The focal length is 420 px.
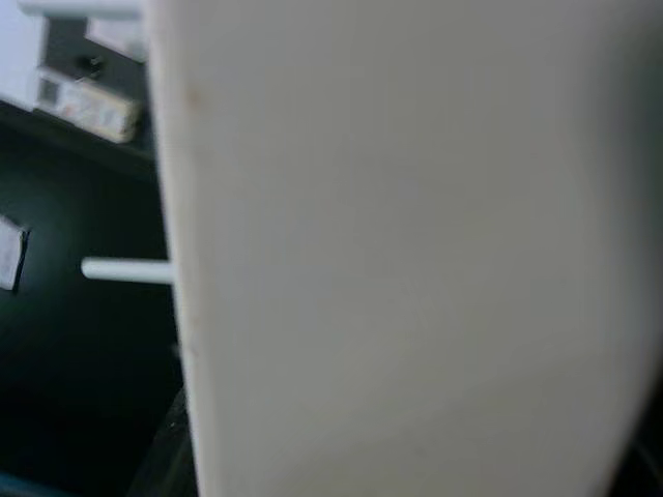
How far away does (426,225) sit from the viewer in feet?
0.206

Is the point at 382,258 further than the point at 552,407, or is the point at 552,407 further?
the point at 382,258

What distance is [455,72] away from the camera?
0.062m

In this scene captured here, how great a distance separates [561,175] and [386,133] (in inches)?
1.00

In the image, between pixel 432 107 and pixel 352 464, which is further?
pixel 432 107

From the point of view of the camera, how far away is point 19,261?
2.511ft

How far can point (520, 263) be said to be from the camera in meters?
0.053

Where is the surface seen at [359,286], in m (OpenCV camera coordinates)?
(0.004, 0.006, 0.066)

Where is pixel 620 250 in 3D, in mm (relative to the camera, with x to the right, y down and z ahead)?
(39, 0, 57)

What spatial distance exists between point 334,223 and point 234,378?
3.0 centimetres

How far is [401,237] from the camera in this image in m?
0.064

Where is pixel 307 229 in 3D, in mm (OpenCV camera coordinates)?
(-4, -3, 61)

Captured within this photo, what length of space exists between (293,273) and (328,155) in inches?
0.70

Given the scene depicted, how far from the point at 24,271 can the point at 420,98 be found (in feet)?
3.049

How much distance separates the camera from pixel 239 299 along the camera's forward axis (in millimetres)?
63

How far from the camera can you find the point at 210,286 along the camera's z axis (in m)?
0.062

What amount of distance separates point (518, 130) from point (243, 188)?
34mm

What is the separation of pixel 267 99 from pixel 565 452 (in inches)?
2.15

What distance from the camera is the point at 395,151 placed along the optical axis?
6.3 cm

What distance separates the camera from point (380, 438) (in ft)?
0.132
